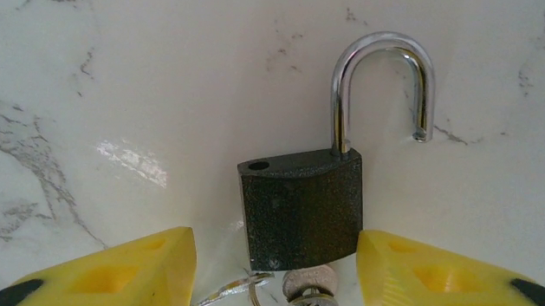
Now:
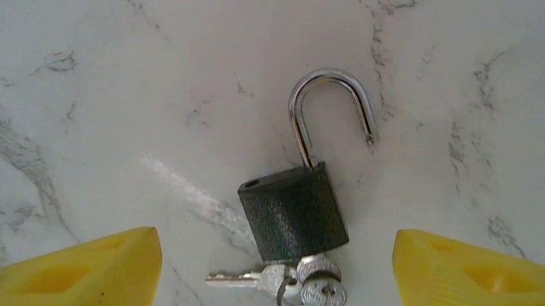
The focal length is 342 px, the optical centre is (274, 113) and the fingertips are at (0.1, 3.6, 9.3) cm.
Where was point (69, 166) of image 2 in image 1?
[87, 143]
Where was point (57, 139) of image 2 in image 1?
[66, 106]
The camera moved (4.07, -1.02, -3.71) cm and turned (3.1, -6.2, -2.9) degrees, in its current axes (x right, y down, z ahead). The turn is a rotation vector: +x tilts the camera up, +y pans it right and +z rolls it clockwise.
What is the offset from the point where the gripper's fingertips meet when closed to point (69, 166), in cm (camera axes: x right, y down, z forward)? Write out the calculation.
In image 1: (87, 143)
Lens distortion: small
Without the rotation = (87, 143) rotated by (-3.1, 6.2, 2.9) degrees = (130, 152)
Shift in x = 130 − 69 = 61 px
Pixels from centre = 130 − 274 = -144 px
Depth = (focal length × move right − pixels from centre × move ahead) ÷ shift = (342 × 4.07 − (-144) × (-3.71)) ÷ 61 = (1391.94 − 534.24) ÷ 61 = 857.7 ÷ 61 = 14.1 cm
Right of the camera = (x − centre x) × depth ÷ focal length = (69 − 274) × 14.1 ÷ 342 = -8.5 cm
Down from the camera = (y − centre y) × depth ÷ focal length = (166 − 113) × 14.1 ÷ 342 = 2.2 cm
Offset = (right, down, depth) − fingertips = (-8.5, 2.2, 14.1) − (0.1, 3.6, 9.3) = (-8.6, -1.4, 4.8) cm
Would closing now pinch that exact spot? no
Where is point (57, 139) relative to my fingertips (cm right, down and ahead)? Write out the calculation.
In image 1: (66, 106)
Lens distortion: small
Without the rotation = (66, 106) rotated by (-3.1, 6.2, 2.9) degrees = (114, 115)
Shift in x = 114 − 57 = 57 px
Pixels from centre = 114 − 274 = -160 px
Depth = (focal length × move right − pixels from centre × move ahead) ÷ shift = (342 × 4.07 − (-160) × (-3.71)) ÷ 57 = (1391.94 − 593.6) ÷ 57 = 798.34 ÷ 57 = 14.0 cm
Right of the camera = (x − centre x) × depth ÷ focal length = (57 − 274) × 14.0 ÷ 342 = -8.9 cm
Down from the camera = (y − centre y) × depth ÷ focal length = (139 − 113) × 14.0 ÷ 342 = 1.1 cm
Offset = (right, down, depth) − fingertips = (-8.9, 1.1, 14.0) − (0.1, 3.6, 9.3) = (-9.0, -2.5, 4.7) cm
Would closing now pinch that exact spot? no
